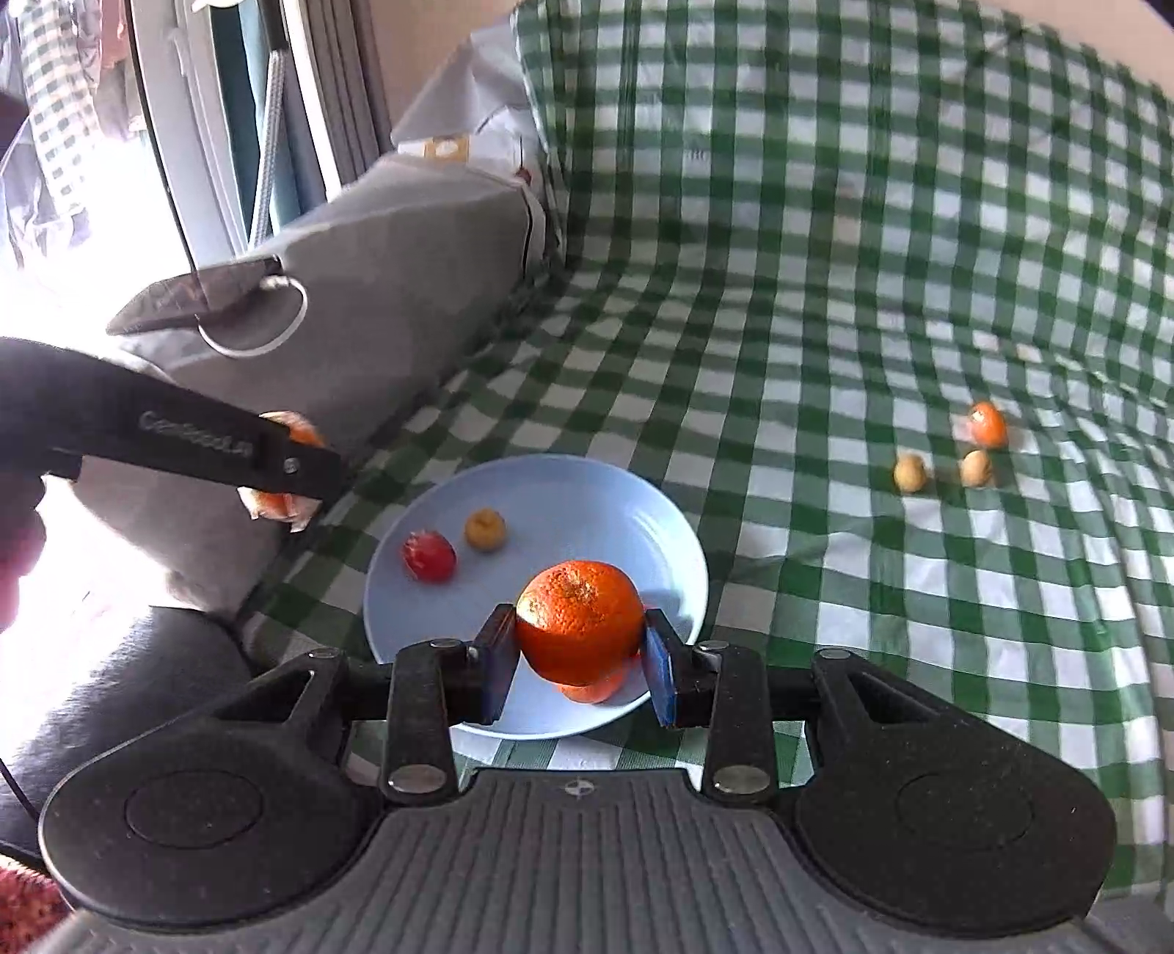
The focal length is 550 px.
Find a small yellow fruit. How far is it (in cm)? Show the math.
Position in the image: (485, 529)
Edges: (485, 507), (485, 552)
Size in pixels = 552 - 507 = 45 px
True size ≈ 2.8 cm
Distance = focal length × true size / size in pixels = 550 × 2.8 / 45 = 34.2 cm
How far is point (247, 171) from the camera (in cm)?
69.8
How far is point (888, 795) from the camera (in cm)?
4.9
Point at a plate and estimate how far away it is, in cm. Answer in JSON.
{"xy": [588, 492], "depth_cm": 36.2}
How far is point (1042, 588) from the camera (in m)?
0.284
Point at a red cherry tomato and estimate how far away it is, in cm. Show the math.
Position in the image: (428, 556)
Edges: (408, 536), (450, 579)
Size in pixels = √((450 - 408)² + (579 - 536)²) = 60 px
True size ≈ 3.7 cm
Distance = focal length × true size / size in pixels = 550 × 3.7 / 60 = 33.9 cm
